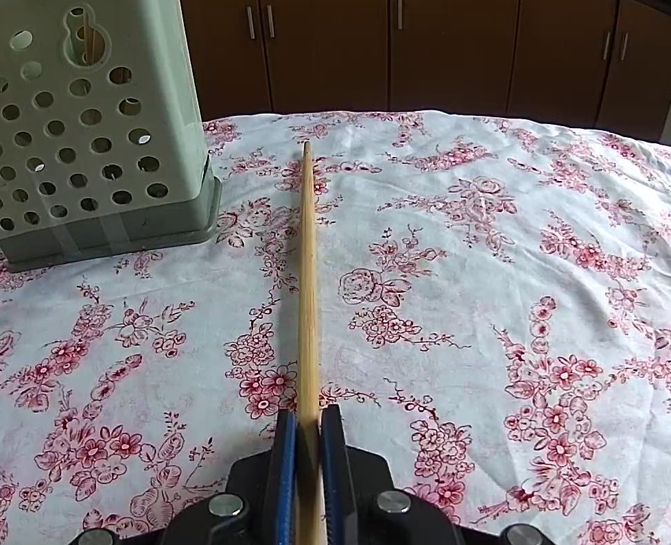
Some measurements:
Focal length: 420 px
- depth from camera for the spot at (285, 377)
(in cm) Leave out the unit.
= 14.2
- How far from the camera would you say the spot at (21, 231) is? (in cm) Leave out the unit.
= 17.7
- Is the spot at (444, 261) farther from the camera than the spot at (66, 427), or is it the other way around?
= spot at (444, 261)
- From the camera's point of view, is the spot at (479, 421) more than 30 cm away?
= no
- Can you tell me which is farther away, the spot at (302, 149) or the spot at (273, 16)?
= spot at (273, 16)
